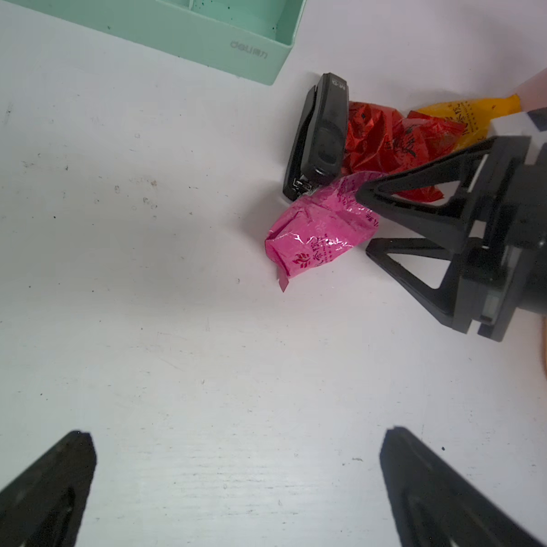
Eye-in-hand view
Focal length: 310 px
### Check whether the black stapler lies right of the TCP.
Yes.

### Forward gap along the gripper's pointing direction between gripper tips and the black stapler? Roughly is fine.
8 inches.

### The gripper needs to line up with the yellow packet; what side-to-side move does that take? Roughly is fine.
Right 9 inches.

